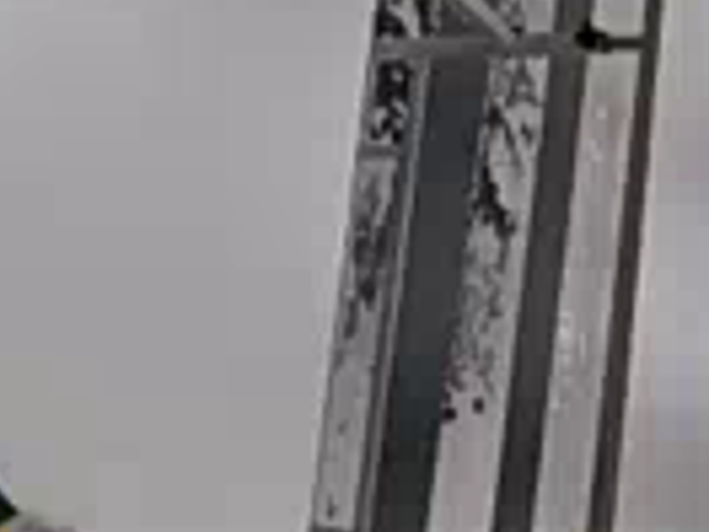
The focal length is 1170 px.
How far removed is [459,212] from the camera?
2.679 metres

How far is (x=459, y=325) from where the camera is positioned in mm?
2714

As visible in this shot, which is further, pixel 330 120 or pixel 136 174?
pixel 330 120

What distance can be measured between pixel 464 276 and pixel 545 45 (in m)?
1.016

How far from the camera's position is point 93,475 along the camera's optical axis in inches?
18.40

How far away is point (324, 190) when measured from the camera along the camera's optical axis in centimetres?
61.5

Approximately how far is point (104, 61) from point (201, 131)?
0.234ft

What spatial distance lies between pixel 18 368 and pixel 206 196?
132 mm

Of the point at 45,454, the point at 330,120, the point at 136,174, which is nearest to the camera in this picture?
the point at 45,454

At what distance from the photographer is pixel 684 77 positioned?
4.434 feet

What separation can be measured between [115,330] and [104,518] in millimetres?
76

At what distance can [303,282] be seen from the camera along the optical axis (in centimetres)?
60.1

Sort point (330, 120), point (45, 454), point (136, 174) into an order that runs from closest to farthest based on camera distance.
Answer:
1. point (45, 454)
2. point (136, 174)
3. point (330, 120)

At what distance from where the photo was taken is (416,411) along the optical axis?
8.330 feet

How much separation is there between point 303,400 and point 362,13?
0.213m

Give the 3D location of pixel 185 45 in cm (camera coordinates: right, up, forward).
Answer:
(-7.4, 9.6, 50.3)

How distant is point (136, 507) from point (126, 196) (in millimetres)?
131

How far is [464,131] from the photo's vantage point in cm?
269.7

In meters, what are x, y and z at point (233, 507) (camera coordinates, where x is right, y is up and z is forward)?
(-0.057, -0.114, 0.556)

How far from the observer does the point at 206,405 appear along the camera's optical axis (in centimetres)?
53.3

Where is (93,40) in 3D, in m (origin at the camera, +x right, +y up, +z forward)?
(-0.102, 0.088, 0.451)

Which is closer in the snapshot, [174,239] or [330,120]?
[174,239]
